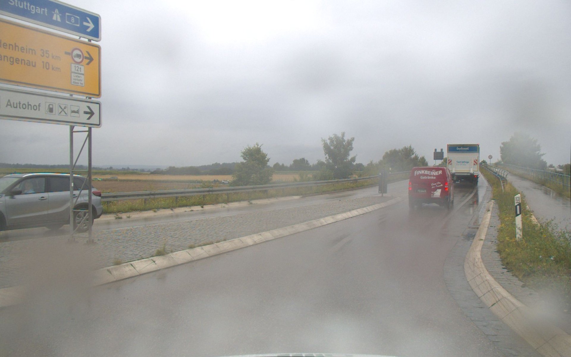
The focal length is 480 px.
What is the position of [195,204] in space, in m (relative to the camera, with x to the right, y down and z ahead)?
(-4.65, 1.35, 23.51)

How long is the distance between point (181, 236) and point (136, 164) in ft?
7.44

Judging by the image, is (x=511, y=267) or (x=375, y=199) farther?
(x=375, y=199)

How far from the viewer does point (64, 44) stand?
8.72m

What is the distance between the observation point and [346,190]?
38103mm

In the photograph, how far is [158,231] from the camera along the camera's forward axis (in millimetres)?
11855

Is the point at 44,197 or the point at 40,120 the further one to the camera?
the point at 44,197

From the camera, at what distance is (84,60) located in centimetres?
910

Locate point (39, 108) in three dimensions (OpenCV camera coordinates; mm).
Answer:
(-4348, -1107, 8316)

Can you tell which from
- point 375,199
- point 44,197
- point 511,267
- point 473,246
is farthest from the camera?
point 375,199

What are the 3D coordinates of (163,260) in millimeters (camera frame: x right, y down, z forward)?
(-2200, 1395, 8323)

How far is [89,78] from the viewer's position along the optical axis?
921 cm

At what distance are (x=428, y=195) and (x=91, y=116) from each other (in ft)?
52.6

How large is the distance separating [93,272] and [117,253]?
161cm

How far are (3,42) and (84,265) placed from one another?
3.73m

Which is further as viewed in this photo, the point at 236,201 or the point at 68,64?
the point at 236,201

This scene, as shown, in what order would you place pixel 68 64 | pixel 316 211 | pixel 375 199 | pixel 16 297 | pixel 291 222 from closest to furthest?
pixel 16 297 → pixel 68 64 → pixel 291 222 → pixel 316 211 → pixel 375 199

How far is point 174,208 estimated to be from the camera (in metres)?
21.3

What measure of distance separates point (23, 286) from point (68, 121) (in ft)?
12.2

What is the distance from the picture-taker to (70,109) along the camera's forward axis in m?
8.88

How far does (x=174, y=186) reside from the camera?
25.2 meters

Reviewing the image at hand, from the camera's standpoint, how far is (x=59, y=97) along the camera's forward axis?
869cm

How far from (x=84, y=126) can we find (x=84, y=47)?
1.43 meters
